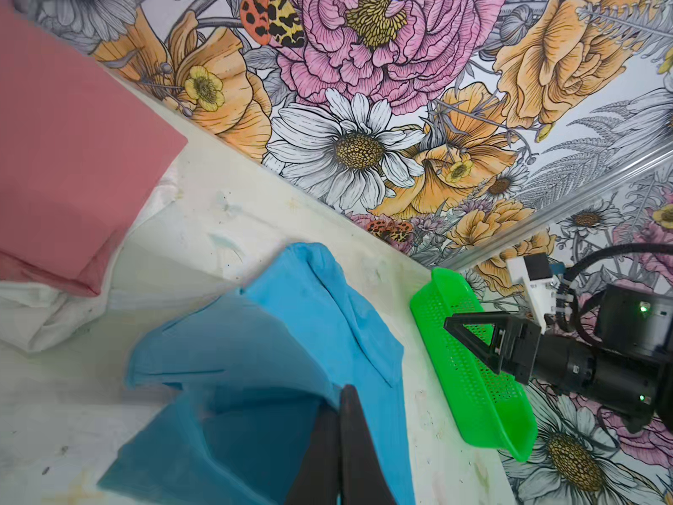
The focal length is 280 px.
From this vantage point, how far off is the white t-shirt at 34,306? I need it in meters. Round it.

About 0.21 m.

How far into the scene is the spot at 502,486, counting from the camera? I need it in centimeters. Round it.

About 61 cm.

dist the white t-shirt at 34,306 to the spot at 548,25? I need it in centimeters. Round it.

About 71 cm.

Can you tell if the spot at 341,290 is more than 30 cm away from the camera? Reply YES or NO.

YES.

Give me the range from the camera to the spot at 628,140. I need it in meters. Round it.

About 0.64 m.

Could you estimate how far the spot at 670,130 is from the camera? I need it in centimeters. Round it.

About 63 cm.

